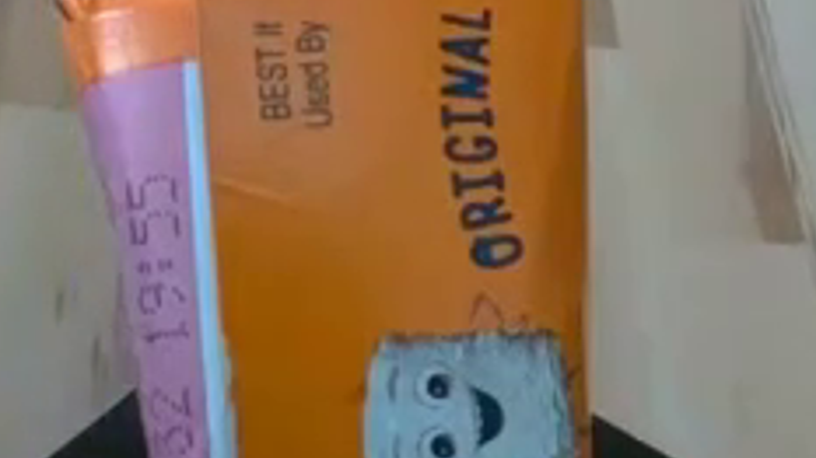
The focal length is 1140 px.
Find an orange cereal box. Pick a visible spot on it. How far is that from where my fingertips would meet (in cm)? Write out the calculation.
Where the fingertips would meet: pixel (357, 438), depth: about 11.0 cm
Orange cereal box: pixel (334, 106), depth: about 7.4 cm
Ahead = object depth - fingertip depth = 7.4 - 11.0 = -3.6 cm
Right of the fingertips: about -0.5 cm
Down from the fingertips: about -2.8 cm
Total distance = sqrt(ahead^2 + right^2 + down^2) = sqrt((-3.6)^2 + (-0.5)^2 + (-2.8)^2) = 4.6 cm
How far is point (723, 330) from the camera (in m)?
0.294
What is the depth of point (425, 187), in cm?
7.3
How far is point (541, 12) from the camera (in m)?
0.075
